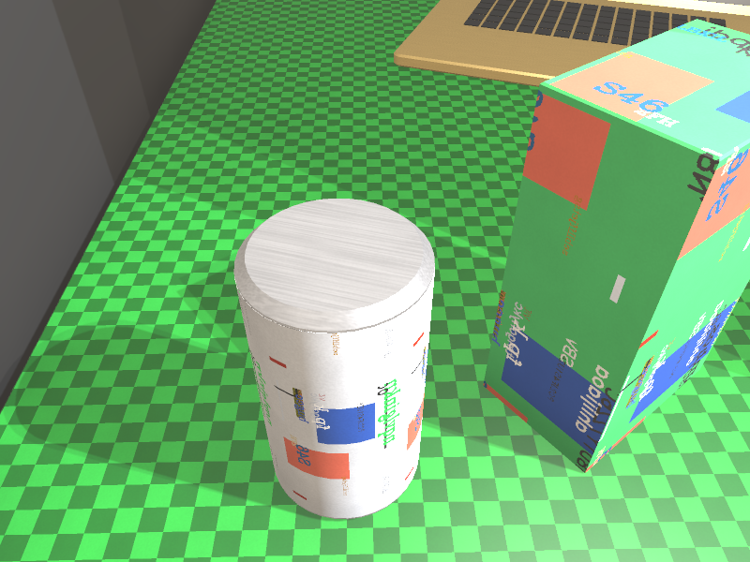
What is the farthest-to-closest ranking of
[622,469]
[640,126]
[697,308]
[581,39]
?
[581,39], [622,469], [697,308], [640,126]

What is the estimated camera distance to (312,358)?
7.35 inches

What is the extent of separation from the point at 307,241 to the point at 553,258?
0.311 ft

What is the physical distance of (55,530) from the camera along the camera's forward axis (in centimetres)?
25.5

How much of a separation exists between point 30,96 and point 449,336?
277 millimetres

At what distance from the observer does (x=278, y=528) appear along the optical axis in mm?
255

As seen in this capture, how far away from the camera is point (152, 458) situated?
28.0 cm

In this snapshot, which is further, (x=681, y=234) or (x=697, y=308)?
(x=697, y=308)

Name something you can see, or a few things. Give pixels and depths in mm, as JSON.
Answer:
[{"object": "box", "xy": [625, 237], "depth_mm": 201}]

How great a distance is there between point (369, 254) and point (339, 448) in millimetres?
72

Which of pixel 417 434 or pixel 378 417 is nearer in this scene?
pixel 378 417

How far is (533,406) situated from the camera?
28.3cm

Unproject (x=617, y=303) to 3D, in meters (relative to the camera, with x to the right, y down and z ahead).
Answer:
(0.086, 0.008, 0.216)

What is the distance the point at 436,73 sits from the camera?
0.592 m

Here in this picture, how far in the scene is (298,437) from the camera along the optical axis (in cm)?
22.0

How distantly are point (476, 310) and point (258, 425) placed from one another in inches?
5.45

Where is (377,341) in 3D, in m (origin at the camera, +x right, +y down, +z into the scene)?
(0.001, 0.018, 0.185)

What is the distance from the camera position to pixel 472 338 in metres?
0.335
